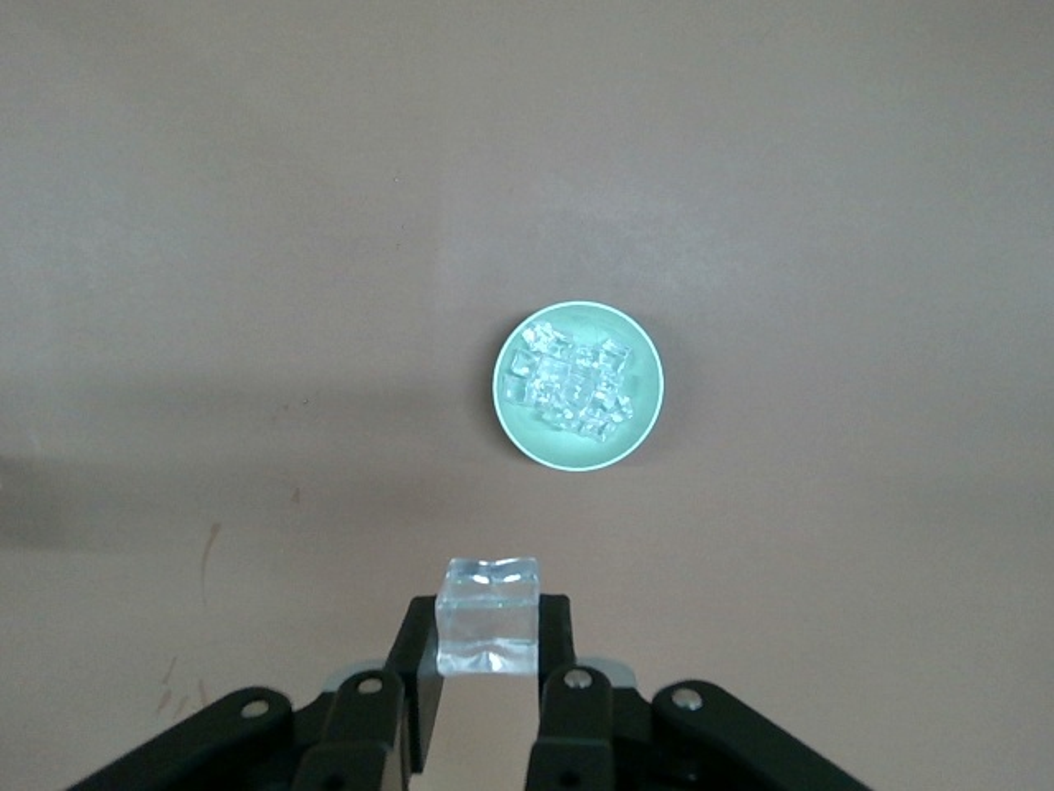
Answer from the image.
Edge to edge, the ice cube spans 2.3 cm.
